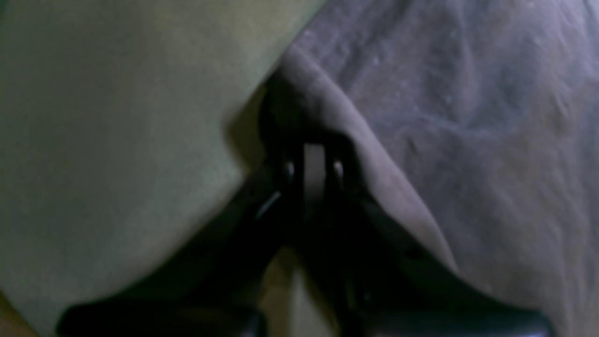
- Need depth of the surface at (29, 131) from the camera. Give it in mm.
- Approximately 98mm.
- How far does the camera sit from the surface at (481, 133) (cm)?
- Approximately 14.4cm.
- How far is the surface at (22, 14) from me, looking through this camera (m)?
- Approximately 0.101m.
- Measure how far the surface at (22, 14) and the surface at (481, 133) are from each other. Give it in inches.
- Approximately 8.9in.
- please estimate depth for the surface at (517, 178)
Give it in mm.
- Approximately 149mm.
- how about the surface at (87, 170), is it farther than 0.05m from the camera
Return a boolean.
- True
